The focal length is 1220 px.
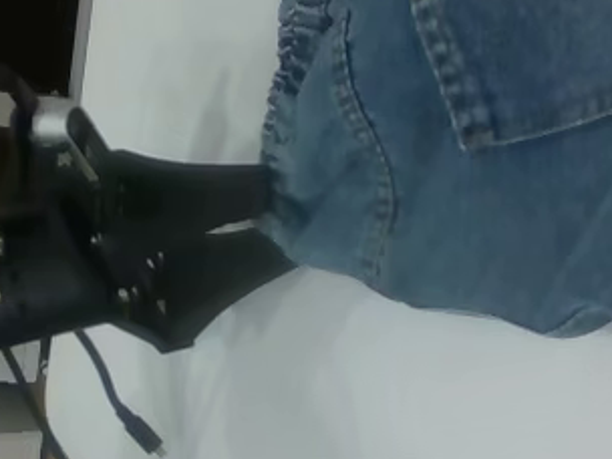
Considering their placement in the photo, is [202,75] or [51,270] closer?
[51,270]

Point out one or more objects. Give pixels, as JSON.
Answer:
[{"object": "waistband", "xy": [300, 59]}]

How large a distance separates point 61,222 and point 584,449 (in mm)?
207

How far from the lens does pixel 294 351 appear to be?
0.550m

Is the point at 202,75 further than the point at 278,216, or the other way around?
the point at 202,75

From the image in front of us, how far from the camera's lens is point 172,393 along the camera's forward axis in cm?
66.1

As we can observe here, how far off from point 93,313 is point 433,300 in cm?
13.9

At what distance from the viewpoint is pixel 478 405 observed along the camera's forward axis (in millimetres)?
441

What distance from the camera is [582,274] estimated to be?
38.0 cm

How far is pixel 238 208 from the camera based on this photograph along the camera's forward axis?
47.7 cm

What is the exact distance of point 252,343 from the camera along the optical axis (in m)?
0.585

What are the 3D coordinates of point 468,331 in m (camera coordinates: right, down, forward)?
(0.058, 0.037, 0.448)

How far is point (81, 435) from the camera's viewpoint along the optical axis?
77.8cm

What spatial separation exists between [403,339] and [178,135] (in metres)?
0.240

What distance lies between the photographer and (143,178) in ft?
1.527

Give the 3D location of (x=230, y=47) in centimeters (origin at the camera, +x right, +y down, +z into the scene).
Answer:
(-3.8, -9.1, 62.4)
